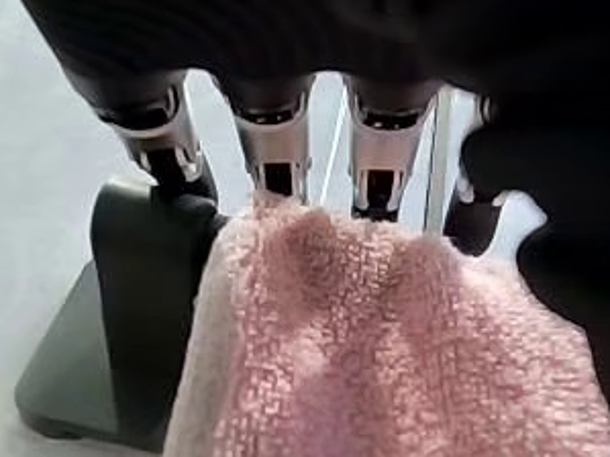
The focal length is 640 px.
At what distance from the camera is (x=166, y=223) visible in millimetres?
164

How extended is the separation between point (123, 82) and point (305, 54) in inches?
1.44

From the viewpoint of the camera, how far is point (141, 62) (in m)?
0.110

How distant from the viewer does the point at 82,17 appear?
4.03 inches

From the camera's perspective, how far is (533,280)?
73 millimetres

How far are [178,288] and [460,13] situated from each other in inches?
4.70

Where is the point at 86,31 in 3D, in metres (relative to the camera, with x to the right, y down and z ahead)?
(-0.033, -0.029, 0.105)

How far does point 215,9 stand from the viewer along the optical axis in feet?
0.315

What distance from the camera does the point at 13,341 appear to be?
0.231 metres

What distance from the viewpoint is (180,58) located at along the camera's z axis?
0.108 m

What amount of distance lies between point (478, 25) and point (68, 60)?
0.255ft

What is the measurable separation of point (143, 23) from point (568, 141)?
66mm

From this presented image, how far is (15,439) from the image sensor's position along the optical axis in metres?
0.205

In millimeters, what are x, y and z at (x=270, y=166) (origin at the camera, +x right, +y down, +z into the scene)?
(-9, -15, 170)

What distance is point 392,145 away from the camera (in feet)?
0.507

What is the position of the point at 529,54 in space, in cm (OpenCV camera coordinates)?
(2.0, -1.5, 5.8)
